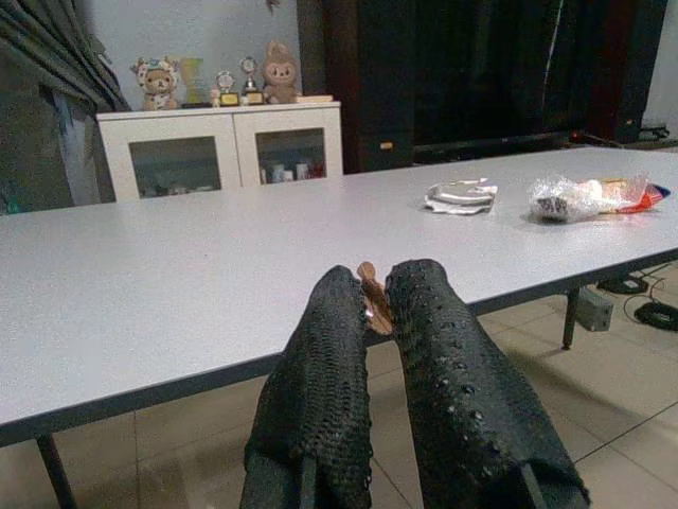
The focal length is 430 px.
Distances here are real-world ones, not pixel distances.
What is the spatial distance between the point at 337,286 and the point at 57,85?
1.672m

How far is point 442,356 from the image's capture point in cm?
6.5

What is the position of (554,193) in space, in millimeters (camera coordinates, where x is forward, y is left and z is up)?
(595, -295, 85)

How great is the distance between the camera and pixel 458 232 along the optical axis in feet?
1.924

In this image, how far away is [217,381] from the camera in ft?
1.051

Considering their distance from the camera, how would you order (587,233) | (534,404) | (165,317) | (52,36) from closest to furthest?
1. (534,404)
2. (165,317)
3. (587,233)
4. (52,36)

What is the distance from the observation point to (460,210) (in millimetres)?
683

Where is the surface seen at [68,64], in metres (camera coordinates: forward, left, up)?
(1.375, 0.890, 0.617)

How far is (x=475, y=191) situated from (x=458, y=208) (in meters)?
0.043

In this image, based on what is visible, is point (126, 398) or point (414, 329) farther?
point (126, 398)

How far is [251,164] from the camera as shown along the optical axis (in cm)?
140.3

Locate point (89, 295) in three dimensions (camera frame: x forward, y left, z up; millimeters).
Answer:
(444, 265, -42)

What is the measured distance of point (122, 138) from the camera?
1218 millimetres

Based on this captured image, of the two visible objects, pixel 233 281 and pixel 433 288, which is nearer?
pixel 433 288

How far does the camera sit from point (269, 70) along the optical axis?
163.8 centimetres

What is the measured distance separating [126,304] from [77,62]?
1.349 m

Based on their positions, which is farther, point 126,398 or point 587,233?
point 587,233

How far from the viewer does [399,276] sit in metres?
0.091

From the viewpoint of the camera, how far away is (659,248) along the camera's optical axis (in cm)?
50.4

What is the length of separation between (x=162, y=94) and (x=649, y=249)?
1478 millimetres

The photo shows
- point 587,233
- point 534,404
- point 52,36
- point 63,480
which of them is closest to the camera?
point 534,404

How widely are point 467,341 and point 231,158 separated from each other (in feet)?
4.572

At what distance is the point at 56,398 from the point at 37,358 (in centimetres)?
6.8
